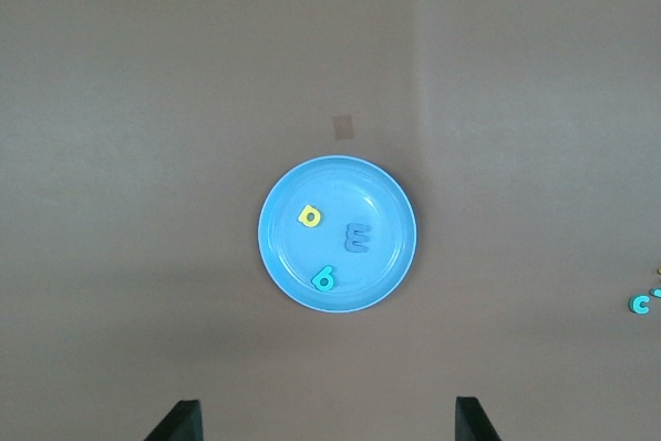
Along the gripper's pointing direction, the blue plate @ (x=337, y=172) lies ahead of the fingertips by 390 millimeters.
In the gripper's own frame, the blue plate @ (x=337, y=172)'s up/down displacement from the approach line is 119 millimeters up.
